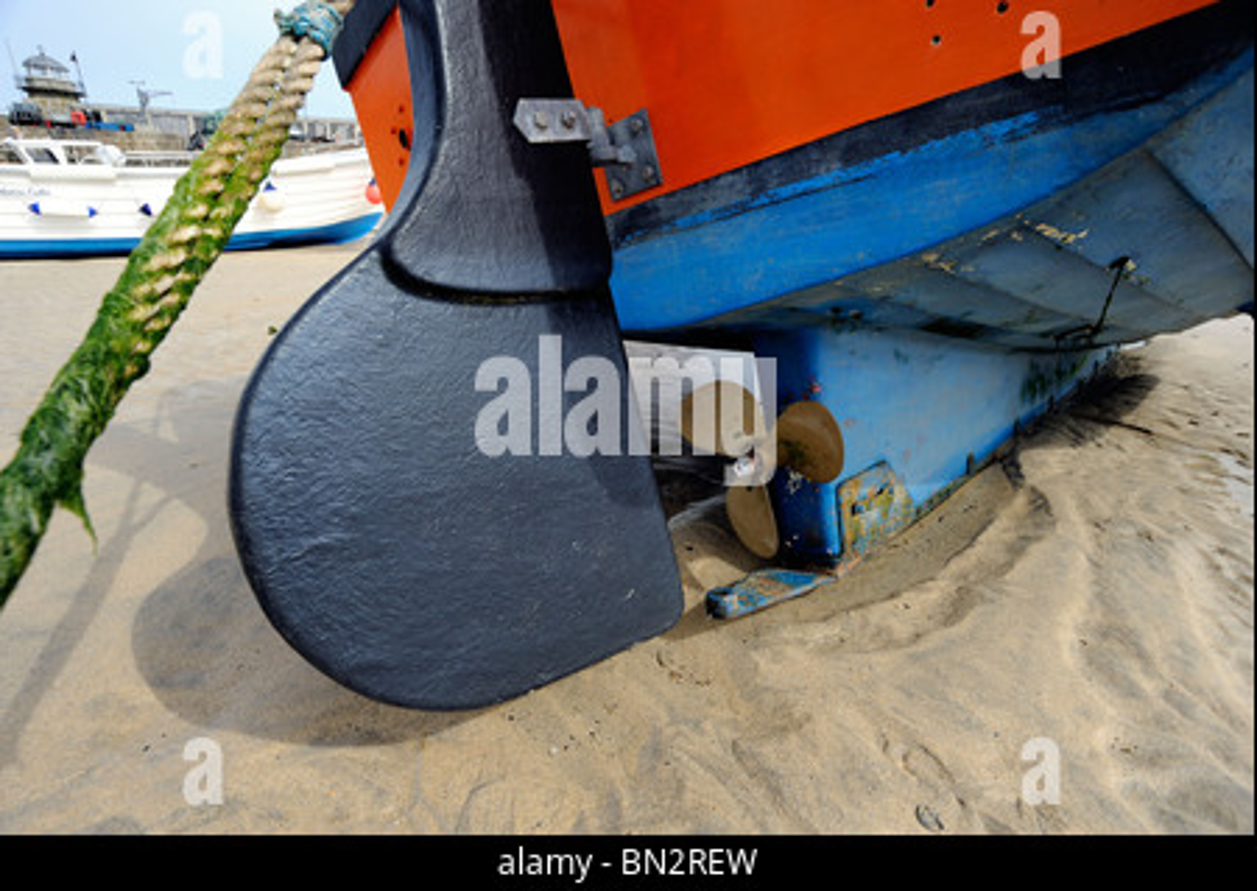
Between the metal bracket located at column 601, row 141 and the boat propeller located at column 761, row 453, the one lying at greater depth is the boat propeller.
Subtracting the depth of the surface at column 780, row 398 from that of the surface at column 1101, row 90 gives -50.4 centimetres.
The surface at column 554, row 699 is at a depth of 100.1 centimetres.
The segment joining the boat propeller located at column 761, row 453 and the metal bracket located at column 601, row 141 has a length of 56.0 centimetres.
